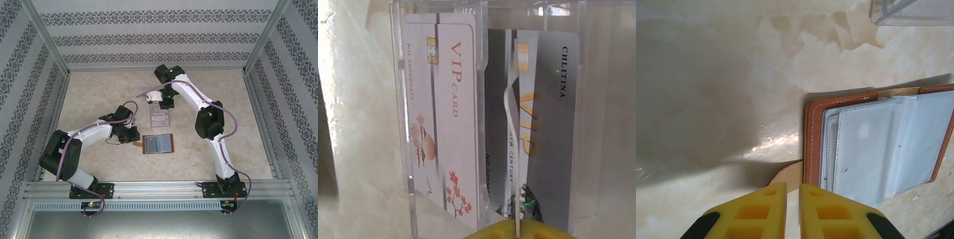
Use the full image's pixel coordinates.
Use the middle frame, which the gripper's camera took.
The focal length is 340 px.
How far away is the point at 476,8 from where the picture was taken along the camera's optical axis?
0.354 ft

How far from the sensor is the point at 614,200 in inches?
7.28

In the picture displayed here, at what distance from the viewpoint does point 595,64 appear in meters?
0.165

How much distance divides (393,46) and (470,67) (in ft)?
0.259

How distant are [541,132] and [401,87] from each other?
0.323ft

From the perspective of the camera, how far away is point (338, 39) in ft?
0.586

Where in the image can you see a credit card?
(515,190)

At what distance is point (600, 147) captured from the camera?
0.581 feet

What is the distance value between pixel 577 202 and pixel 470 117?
0.342 feet

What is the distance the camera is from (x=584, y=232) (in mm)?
193

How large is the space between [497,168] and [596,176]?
0.288ft

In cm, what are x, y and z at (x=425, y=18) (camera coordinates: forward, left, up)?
(12.2, 1.8, 3.6)

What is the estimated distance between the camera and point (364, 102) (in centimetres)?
18.7

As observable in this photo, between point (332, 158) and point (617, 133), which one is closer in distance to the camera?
point (617, 133)

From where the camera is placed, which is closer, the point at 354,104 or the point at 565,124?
the point at 565,124

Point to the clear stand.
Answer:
[629, 116]

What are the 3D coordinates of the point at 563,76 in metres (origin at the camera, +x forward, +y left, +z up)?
(0.097, -0.025, 0.013)

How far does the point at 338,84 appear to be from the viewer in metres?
0.185

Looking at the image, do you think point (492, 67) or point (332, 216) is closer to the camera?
point (492, 67)
